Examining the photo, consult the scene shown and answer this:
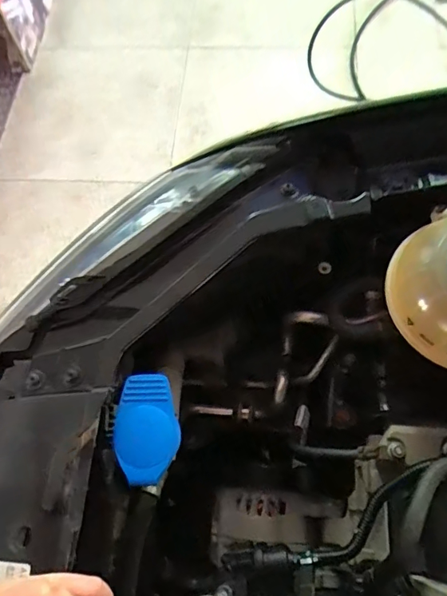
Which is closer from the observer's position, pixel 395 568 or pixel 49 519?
pixel 395 568

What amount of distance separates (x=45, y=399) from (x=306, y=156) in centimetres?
37.0

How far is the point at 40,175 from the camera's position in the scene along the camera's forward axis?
1.53 m

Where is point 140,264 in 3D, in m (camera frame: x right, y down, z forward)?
(-0.090, -0.037, 0.511)

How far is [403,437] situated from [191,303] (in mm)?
261

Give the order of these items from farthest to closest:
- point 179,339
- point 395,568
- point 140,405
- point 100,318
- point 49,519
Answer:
point 179,339
point 100,318
point 140,405
point 49,519
point 395,568

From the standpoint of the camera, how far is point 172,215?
1.707ft

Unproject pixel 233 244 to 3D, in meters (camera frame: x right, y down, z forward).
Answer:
(0.010, -0.055, 0.492)

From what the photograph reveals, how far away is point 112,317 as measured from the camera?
1.625 feet

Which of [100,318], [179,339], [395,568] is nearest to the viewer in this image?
[395,568]

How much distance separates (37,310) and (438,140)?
459 mm

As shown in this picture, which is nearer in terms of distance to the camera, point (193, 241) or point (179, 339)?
point (193, 241)

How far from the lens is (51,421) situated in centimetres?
43.4

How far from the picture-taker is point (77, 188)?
152.7 centimetres

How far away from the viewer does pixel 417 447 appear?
0.48m

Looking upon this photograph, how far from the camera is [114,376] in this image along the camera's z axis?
0.45m

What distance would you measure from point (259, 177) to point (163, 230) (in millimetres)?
120

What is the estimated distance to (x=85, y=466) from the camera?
431 mm

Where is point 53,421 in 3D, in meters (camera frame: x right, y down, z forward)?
(-0.156, 0.114, 0.435)

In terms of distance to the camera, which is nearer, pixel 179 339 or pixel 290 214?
pixel 290 214

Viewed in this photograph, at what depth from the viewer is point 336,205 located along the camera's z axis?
0.49m

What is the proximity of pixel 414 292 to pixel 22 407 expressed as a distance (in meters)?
0.39

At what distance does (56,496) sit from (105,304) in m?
0.19
